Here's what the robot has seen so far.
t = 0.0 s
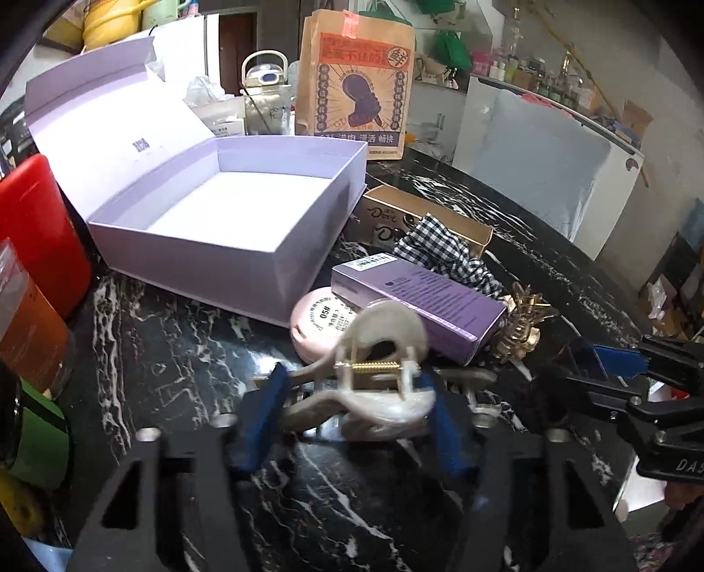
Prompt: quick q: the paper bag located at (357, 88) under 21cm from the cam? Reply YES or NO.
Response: NO

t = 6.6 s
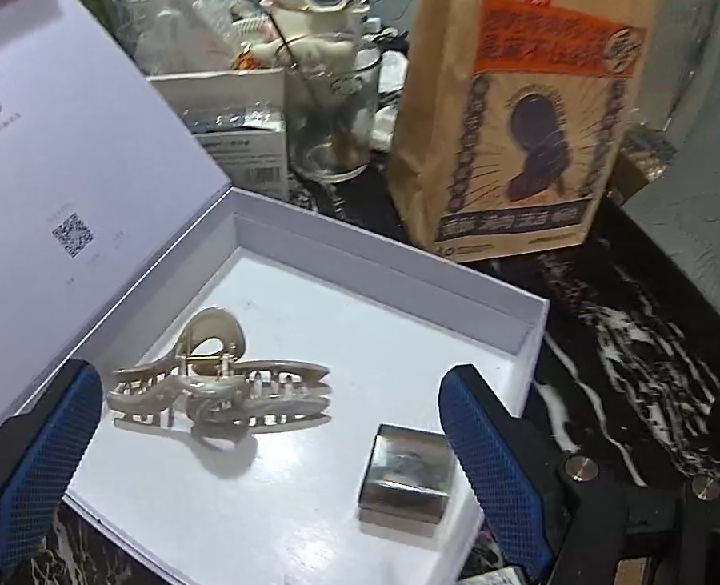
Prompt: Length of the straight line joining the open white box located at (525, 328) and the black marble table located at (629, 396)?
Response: 10.1cm

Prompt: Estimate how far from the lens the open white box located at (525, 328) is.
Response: 29.8cm

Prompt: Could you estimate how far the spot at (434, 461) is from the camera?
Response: 23.4cm

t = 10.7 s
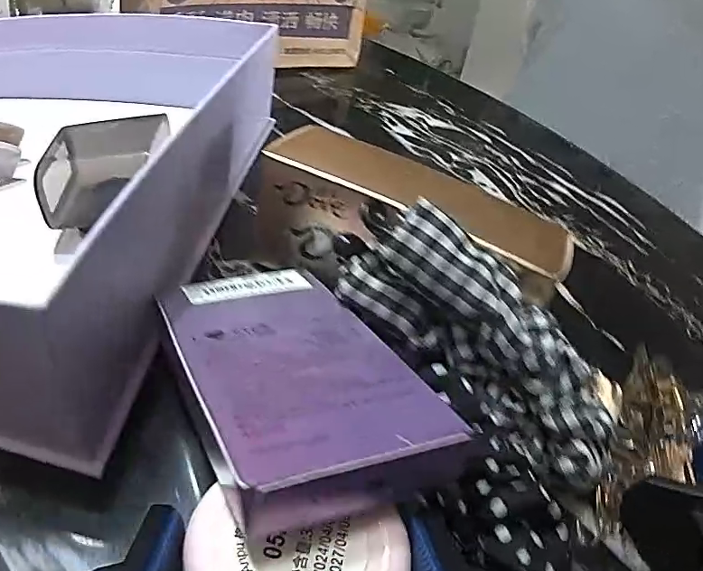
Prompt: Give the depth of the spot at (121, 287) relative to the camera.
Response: 13.2cm

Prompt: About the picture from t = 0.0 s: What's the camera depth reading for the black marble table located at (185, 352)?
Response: 15.0cm

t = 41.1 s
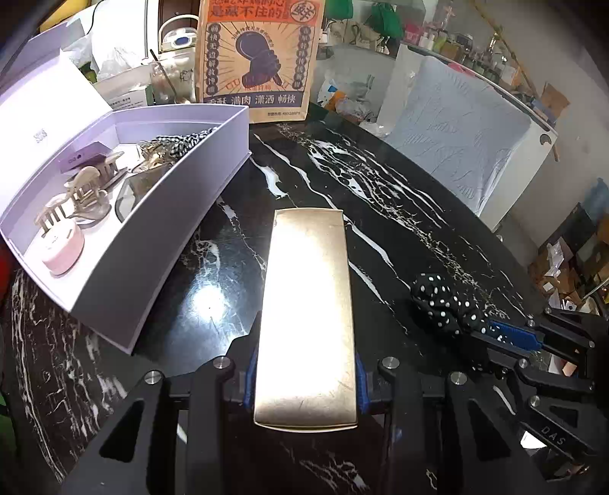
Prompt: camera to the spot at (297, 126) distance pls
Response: 29.5cm

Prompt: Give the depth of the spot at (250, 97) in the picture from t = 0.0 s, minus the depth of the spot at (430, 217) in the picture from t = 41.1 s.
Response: 13.8cm

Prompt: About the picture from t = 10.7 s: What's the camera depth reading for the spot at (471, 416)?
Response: 13.8cm

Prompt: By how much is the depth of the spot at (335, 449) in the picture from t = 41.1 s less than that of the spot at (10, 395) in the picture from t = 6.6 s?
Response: 10.5cm

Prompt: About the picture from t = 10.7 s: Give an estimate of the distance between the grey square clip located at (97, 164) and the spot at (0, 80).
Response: 18.5cm

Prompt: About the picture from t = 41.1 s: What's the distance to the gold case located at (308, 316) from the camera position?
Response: 8.6cm

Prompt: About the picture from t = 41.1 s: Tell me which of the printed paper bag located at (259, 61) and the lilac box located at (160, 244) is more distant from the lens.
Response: the printed paper bag

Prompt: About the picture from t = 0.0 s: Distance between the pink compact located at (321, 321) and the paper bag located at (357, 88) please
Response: 33.0cm

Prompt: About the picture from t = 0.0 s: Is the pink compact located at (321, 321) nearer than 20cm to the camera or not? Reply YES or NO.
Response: YES

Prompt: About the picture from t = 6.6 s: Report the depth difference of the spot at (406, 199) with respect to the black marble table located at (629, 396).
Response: 6.3cm

